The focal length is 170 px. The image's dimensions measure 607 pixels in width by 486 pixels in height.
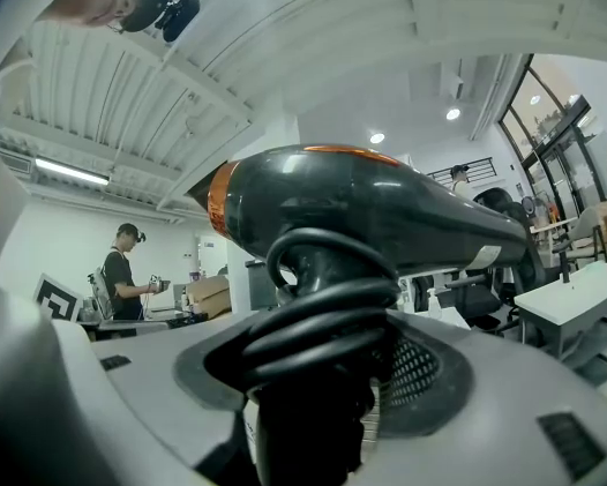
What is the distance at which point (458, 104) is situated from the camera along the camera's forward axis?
3576mm

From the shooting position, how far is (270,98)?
1474 mm

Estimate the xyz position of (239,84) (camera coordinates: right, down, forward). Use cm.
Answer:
(-70.8, -161.5, 135.6)

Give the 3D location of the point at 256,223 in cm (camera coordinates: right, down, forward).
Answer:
(-2.7, -1.1, 9.9)

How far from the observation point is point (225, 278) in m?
2.31

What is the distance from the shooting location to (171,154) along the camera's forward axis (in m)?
2.16

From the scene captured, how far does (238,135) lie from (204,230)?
3547mm

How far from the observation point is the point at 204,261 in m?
4.36

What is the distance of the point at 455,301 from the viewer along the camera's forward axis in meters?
0.84

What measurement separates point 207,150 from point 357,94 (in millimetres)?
4475

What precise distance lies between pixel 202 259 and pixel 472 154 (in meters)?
9.95

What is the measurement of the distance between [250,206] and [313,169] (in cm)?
4.1

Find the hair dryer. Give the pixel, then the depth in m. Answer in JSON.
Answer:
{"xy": [375, 210], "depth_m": 0.085}

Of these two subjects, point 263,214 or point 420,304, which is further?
point 420,304

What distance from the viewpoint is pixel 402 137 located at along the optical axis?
553.8cm

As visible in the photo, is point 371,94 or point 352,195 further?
point 371,94

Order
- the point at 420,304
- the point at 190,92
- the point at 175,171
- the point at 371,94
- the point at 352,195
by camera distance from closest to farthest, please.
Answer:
the point at 352,195 < the point at 420,304 < the point at 190,92 < the point at 175,171 < the point at 371,94

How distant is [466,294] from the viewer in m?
0.79
